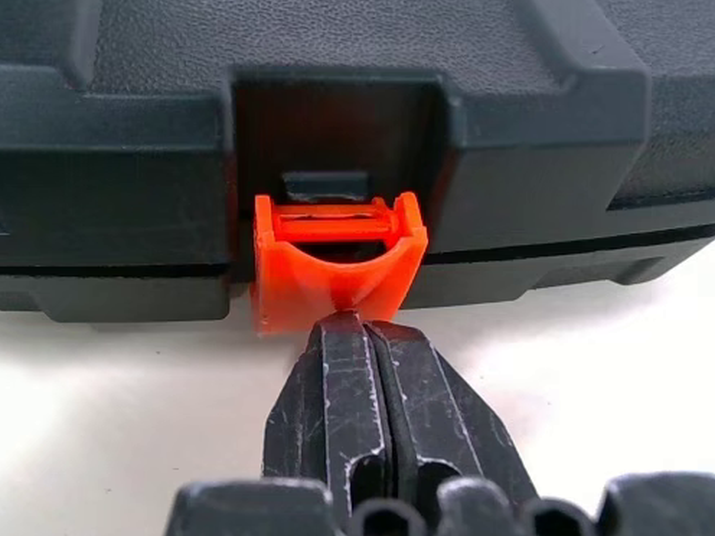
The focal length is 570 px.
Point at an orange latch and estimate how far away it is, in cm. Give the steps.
Location: (297, 290)
Endpoints: (255, 263), (419, 262)
Size in pixels = √((419 − 255)² + (263 − 262)²) = 164 px
True size ≈ 2.6 cm
Distance from the camera = focal length × true size ÷ size in pixels = 570 × 2.6 ÷ 164 = 9.0 cm
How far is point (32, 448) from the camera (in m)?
0.114
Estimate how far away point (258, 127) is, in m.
0.091
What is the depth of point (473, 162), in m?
0.092
